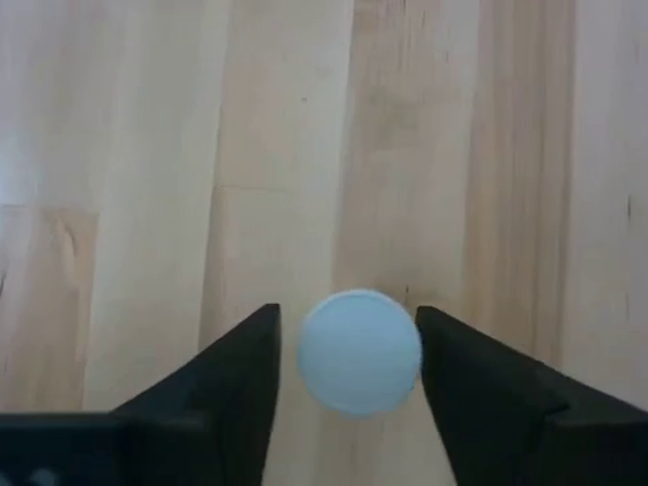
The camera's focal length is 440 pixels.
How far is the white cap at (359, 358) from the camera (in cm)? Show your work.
Physical size ≈ 2.7 cm
Opposite edges: (359, 289), (359, 416)
Apparent size = 416 − 289 = 127 px
Depth = focal length × physical size ÷ apparent size = 440 × 2.7 ÷ 127 = 9.4 cm
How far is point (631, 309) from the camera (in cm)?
14.1
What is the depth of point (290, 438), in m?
0.153
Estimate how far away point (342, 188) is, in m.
0.153
